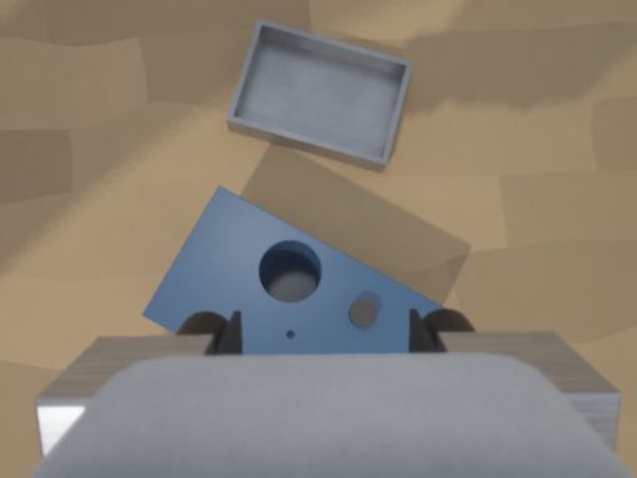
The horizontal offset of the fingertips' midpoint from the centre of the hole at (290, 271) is 1.4 in.
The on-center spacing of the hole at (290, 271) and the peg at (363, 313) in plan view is 1.6 in.
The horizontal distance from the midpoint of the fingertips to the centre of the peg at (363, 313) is 1.2 in.
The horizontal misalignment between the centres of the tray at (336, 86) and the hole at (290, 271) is 4.5 in.
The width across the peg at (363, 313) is 0.5 in.
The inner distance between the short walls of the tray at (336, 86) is 3.6 in.
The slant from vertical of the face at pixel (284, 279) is 90°.
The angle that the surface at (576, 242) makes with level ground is 0°.
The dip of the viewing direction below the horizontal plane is 79°.
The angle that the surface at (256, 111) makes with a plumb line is 90°.
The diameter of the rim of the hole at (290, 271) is 1.2 in.
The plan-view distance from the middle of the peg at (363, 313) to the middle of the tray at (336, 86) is 5.3 in.
